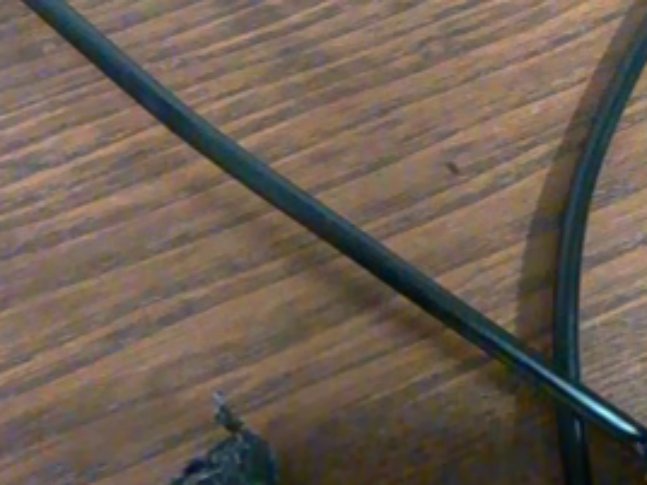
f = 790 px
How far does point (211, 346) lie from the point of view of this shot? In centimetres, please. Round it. 11
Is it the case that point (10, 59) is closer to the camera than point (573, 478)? no
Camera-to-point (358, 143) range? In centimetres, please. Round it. 12
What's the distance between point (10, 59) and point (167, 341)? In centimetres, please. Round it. 5
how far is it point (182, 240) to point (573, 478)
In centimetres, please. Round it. 6
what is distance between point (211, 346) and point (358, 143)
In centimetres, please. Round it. 4
